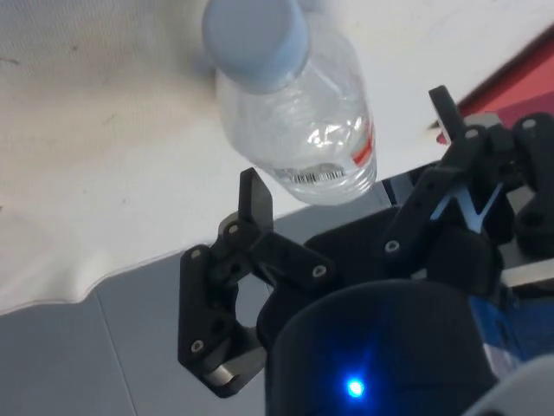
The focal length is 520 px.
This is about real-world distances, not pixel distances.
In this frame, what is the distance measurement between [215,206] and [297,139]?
331 mm

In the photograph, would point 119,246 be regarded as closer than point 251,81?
No

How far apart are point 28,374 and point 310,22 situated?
1218 millimetres

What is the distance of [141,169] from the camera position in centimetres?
34.2

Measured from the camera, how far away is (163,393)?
1230mm

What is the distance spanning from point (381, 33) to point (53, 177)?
0.644 feet

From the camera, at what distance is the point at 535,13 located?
1.108 ft

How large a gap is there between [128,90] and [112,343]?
1.103m

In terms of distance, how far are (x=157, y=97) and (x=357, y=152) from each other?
0.098 metres

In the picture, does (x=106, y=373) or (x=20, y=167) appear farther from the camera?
(x=106, y=373)

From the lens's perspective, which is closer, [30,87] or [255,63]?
[255,63]

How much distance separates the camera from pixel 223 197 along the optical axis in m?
0.508

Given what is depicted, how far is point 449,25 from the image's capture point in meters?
0.302

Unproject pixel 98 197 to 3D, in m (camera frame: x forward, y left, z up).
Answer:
(0.364, 0.124, 0.014)

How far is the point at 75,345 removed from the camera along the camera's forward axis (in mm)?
1217

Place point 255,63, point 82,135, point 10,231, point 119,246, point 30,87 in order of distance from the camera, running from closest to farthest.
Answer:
point 255,63
point 30,87
point 82,135
point 10,231
point 119,246

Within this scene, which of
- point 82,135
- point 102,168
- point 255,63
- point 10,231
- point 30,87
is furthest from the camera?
point 10,231

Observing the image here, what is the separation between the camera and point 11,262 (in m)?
0.445

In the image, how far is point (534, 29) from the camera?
1.210 feet

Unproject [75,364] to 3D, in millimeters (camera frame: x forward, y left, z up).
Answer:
(1211, 462, -335)

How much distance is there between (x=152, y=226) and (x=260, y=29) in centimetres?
38.3

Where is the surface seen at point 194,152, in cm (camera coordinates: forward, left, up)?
(34.9, 5.6, 4.3)

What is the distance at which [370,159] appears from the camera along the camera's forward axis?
0.271 metres
